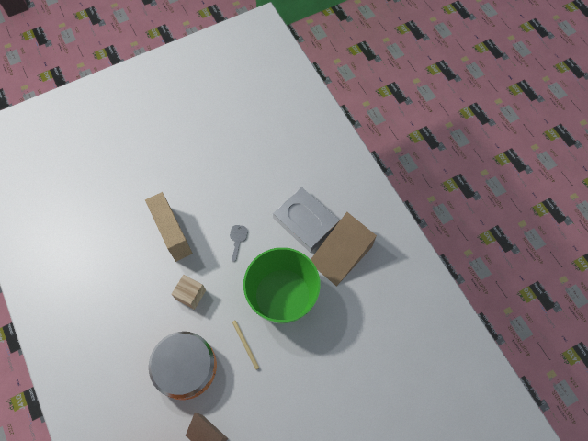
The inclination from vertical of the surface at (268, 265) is 13 degrees.
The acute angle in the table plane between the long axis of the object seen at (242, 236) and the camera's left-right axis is 81 degrees.
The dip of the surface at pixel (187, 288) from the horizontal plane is 0 degrees.
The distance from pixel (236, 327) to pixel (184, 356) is 82 millimetres.
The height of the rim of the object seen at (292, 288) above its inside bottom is 58 millimetres.
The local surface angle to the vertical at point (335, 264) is 59 degrees.
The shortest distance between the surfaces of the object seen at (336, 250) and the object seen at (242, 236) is 99 millimetres.
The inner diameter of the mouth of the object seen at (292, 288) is 96 millimetres.
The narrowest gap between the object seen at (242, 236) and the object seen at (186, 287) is 55 millimetres.
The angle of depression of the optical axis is 67 degrees.
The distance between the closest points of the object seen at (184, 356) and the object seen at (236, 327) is 39 millimetres.
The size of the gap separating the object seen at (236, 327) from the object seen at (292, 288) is 33 millimetres.
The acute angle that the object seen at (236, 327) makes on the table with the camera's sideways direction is 62 degrees.
